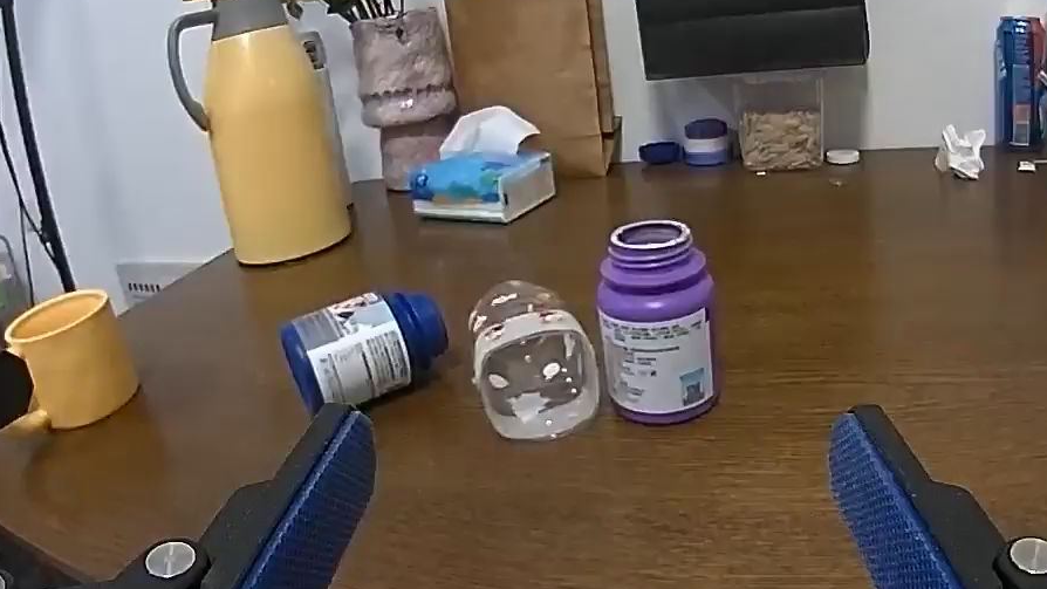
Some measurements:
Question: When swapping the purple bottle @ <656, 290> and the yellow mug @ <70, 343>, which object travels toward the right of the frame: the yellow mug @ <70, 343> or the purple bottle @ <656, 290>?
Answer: the yellow mug

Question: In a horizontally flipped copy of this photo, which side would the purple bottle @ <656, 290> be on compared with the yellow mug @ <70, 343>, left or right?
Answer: left

